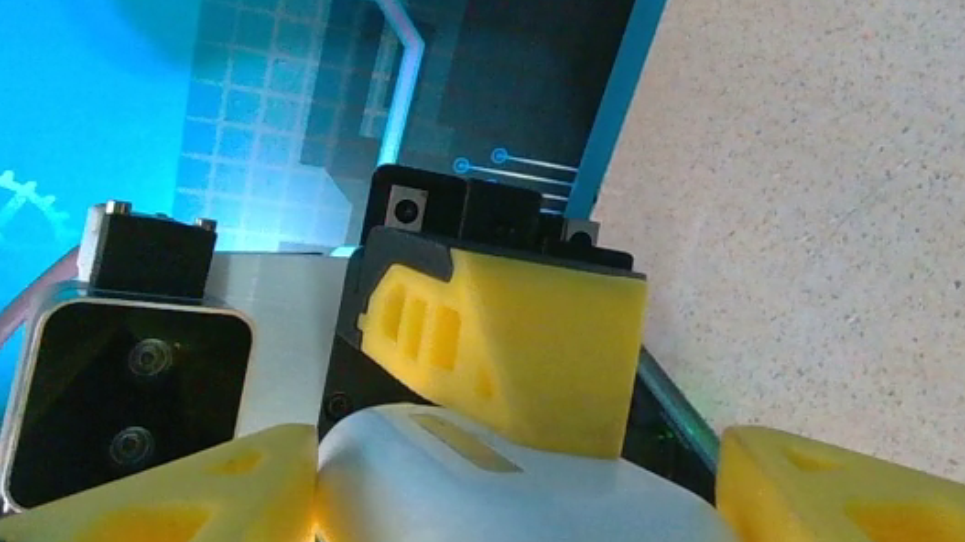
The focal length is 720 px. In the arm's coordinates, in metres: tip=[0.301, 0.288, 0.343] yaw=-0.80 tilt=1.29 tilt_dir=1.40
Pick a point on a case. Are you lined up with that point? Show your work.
Case: pixel (528, 537)
Where the gripper would land, going straight down: (522, 462)
Gap right in the image ≈ 0.016 m
Gap up in the image ≈ -0.009 m
Image right, in the arm's axes = (cos(yaw), sin(yaw)) = (cos(-0.80), sin(-0.80)) = (0.697, -0.717)
Image up, in the arm's axes = (-sin(yaw), cos(yaw)) = (0.717, 0.697)
Move = gap right × image right + gap up × image up = 0.016 × (0.697, -0.717) + (-0.009) × (0.717, 0.697) = (0.005, -0.018) m
Goal = tip + move = (0.301, 0.288) + (0.005, -0.018) = (0.306, 0.270) m
Distance to move = √(0.005² + (-0.018)²) = 0.019 m
Lined up (within 0.02 m)? 0.019 < 0.02, so yes
